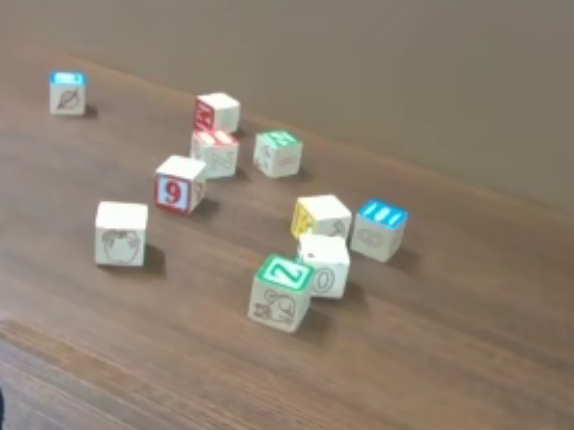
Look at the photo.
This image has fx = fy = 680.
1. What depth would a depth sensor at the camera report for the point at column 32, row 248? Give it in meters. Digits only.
0.438
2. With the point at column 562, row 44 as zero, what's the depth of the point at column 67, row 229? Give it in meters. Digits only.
-0.084
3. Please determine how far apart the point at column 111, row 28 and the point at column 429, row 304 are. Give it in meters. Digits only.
0.480
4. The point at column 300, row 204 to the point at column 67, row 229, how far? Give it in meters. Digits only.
0.158
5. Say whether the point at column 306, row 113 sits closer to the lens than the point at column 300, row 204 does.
no
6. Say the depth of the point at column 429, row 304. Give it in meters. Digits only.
0.445
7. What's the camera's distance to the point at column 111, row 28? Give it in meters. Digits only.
0.730
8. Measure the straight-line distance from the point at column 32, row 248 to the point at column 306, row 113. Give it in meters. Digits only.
0.322
